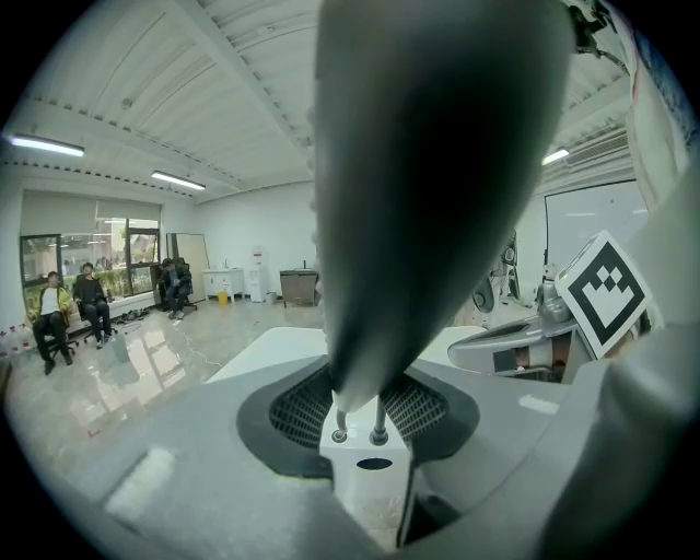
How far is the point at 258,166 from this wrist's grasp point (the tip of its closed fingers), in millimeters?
3745

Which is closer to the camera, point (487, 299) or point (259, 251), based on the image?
point (487, 299)

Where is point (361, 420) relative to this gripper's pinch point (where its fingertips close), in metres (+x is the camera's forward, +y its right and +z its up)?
(0.337, 0.024, -0.430)

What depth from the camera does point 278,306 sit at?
3097 mm

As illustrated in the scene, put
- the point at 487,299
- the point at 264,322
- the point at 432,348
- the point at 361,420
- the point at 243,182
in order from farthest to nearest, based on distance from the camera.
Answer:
1. the point at 243,182
2. the point at 264,322
3. the point at 487,299
4. the point at 432,348
5. the point at 361,420

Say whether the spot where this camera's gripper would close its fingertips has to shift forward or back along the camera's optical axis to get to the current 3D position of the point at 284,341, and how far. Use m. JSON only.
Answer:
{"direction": "forward", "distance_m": 0.786}

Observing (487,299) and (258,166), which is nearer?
(487,299)

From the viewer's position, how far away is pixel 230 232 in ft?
10.97

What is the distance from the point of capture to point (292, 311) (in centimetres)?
287.7

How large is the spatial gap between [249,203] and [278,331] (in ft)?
11.70

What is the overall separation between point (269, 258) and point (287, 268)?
47.3 centimetres

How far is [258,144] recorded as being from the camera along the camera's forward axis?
195.7 centimetres

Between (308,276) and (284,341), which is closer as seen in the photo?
(284,341)

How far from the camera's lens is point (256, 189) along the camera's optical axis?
3241 millimetres

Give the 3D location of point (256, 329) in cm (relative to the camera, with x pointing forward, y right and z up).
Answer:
(210.0, -135.5, -77.0)

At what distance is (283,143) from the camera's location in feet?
6.75

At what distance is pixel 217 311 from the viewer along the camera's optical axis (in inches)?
103.81

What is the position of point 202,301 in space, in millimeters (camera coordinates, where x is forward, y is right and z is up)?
(3139, -3555, -613)

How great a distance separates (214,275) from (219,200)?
1851mm

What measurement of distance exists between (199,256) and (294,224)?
254.5 centimetres

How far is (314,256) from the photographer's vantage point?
3.42 m

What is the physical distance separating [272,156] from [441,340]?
3.47m

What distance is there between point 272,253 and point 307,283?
1209 mm

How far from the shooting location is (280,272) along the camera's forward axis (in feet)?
9.86

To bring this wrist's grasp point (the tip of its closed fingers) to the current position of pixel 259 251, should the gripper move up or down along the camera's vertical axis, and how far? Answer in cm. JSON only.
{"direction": "up", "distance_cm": 60.5}

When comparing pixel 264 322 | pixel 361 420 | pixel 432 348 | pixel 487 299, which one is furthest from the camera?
pixel 264 322

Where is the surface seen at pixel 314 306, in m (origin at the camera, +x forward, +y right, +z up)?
(3.088, -0.717, -0.595)
